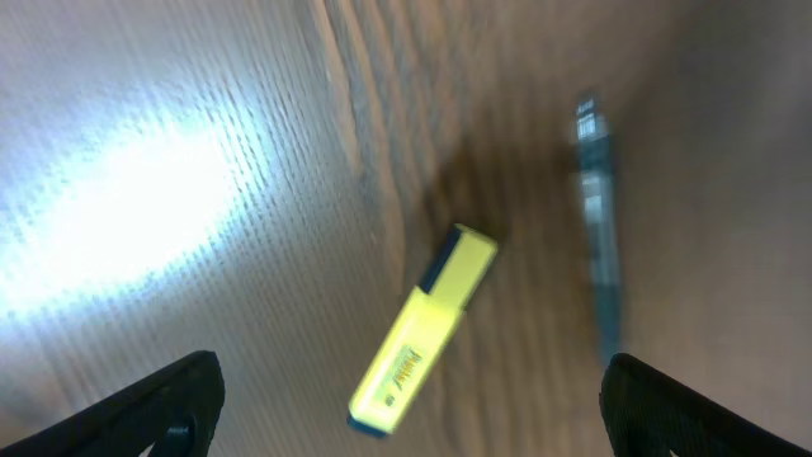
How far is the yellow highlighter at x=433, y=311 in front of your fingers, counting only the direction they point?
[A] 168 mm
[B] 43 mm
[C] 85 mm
C

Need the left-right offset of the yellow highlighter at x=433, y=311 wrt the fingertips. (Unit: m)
right: 0.012 m

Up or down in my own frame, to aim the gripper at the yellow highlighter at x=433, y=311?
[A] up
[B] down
B

